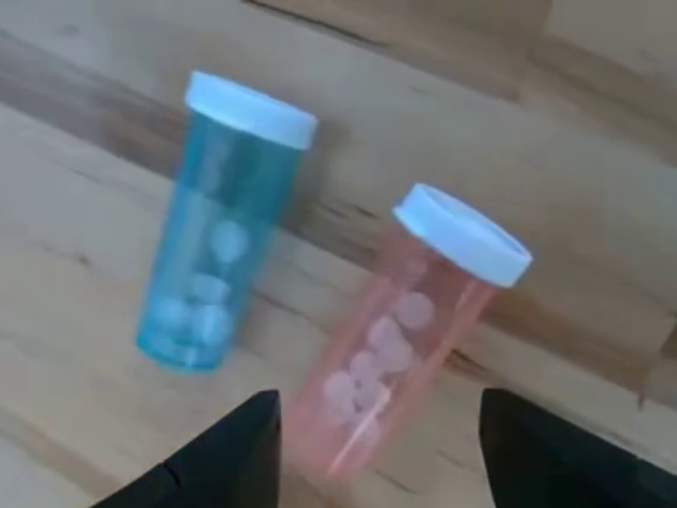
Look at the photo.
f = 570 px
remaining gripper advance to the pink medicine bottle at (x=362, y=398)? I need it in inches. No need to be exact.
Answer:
About 1 in.
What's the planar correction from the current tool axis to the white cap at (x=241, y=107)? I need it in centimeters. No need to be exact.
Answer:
To center the white cap at (x=241, y=107) on the tool axis, the gripper moves 3 cm left and 5 cm up.
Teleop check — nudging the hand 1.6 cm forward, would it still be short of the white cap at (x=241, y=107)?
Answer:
Yes.
